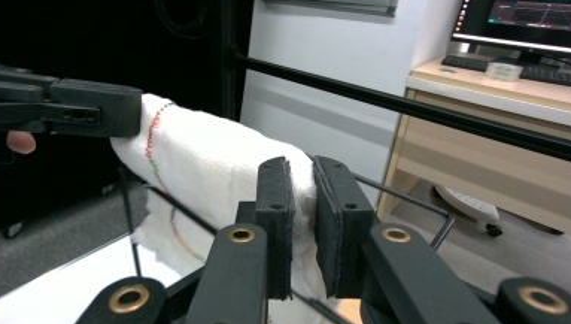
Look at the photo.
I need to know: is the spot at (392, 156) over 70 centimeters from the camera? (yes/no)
yes

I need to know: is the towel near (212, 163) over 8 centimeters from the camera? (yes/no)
yes

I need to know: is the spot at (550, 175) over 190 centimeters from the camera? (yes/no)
no

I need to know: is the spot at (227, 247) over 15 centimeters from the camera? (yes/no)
no

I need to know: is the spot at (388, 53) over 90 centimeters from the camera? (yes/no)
yes

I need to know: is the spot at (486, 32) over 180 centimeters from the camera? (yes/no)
no

